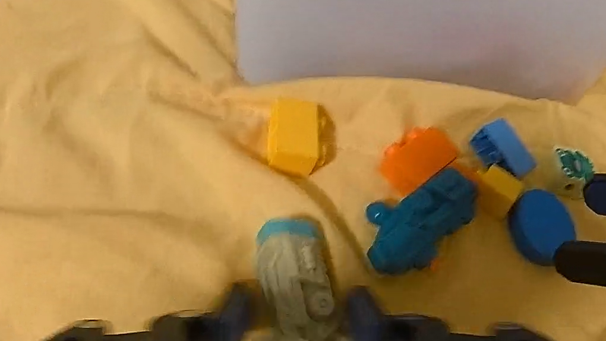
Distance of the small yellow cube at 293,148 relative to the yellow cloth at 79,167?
roughly 93mm
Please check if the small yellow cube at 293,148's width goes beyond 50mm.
No
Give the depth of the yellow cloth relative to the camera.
It's 176mm away.
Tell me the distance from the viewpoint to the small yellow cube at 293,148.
Around 183mm.
